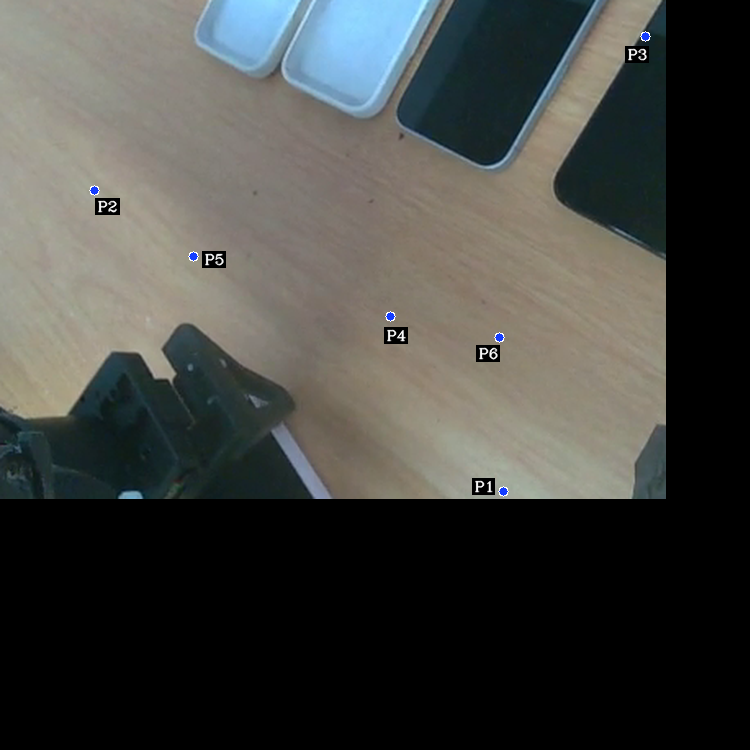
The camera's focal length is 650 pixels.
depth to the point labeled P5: 41 cm.
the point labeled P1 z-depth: 28 cm.
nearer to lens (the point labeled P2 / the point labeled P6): The point labeled P6.
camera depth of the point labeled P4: 33 cm.
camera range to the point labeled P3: 27 cm.
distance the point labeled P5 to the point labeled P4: 15 cm.
